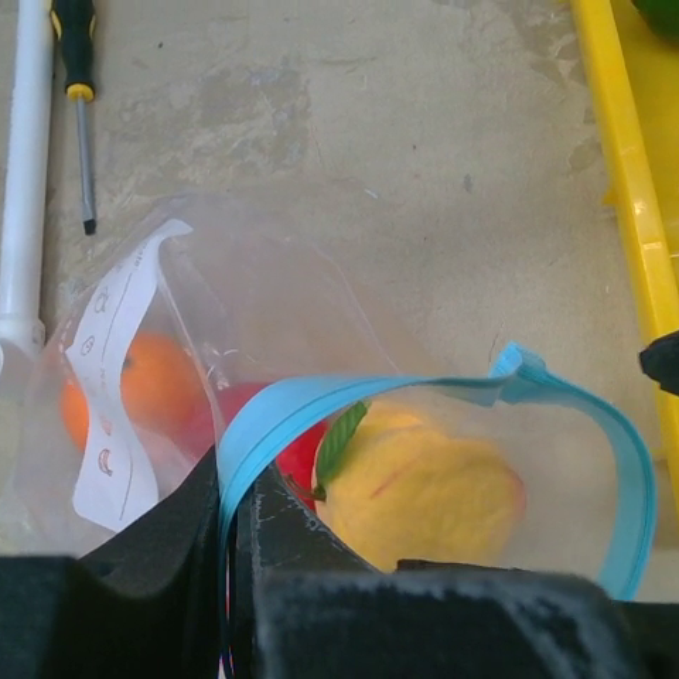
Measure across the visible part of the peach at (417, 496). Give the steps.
True span ~ 7.3 cm
Endpoints: (318, 448), (506, 540)
Span in pixels = sqrt((506 - 318)**2 + (540 - 448)**2) = 209 px
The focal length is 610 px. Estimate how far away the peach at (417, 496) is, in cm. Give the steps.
Depth = focal length * true span / span in pixels = 610 * 7.3 / 209 = 21.3 cm
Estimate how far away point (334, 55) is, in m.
0.375
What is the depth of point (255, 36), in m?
0.394
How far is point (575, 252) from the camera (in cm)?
31.2
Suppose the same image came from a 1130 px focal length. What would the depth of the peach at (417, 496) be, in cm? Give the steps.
Depth = focal length * true span / span in pixels = 1130 * 7.3 / 209 = 39.5 cm
